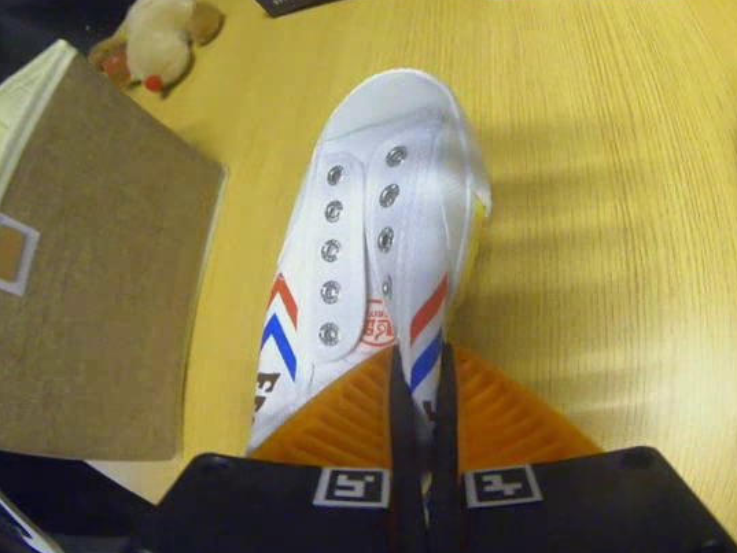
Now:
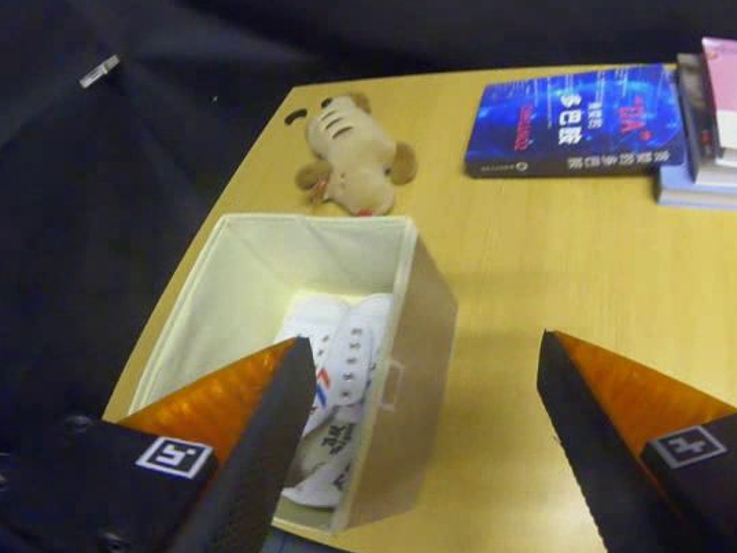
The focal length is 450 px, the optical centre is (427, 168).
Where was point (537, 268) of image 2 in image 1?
[322, 98]
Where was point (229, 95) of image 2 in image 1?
[99, 21]
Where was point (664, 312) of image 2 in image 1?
[498, 128]
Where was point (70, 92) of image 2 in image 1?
out of view
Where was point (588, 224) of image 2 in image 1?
[393, 36]
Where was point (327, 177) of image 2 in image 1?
[121, 52]
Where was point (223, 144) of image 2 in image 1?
hidden
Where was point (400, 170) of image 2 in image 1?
[198, 29]
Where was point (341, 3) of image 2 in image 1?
out of view
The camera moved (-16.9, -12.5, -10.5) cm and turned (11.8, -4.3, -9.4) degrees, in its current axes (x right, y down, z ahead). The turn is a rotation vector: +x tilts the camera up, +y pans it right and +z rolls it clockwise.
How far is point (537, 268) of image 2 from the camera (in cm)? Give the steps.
Same point in image 1: (322, 98)
Lens distortion: too large to triangulate
Estimated depth ≈ 46.4 cm
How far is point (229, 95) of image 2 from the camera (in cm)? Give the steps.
Same point in image 1: (99, 21)
Lens distortion: too large to triangulate
Estimated depth ≈ 101.6 cm
